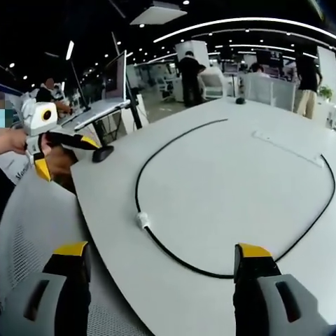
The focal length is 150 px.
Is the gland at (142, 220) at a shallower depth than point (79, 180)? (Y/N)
Y
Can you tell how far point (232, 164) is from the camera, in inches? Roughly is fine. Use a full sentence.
Measured from the camera, point (232, 164) is 14 in away.
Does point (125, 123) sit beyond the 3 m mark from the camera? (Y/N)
N
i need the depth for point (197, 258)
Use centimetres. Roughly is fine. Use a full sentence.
The distance between the lens and point (197, 258) is 19 cm.
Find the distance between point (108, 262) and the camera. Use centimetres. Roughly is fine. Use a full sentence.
Point (108, 262) sits 20 cm from the camera.
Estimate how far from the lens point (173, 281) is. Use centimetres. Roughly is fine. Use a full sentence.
The depth of point (173, 281) is 17 cm.
